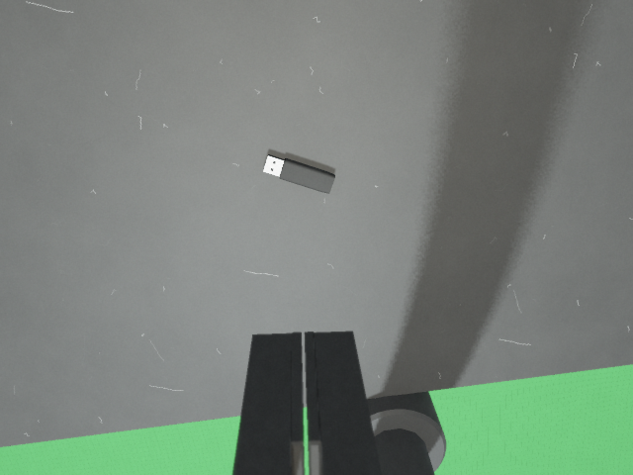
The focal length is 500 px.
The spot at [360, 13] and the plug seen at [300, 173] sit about 11 centimetres from each other.
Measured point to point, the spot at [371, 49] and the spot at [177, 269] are 21 centimetres apart.
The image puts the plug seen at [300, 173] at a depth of 34 centimetres.
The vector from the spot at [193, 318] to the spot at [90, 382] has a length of 11 centimetres.
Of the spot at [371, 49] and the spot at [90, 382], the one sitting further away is the spot at [90, 382].
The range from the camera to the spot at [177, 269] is 38 centimetres.
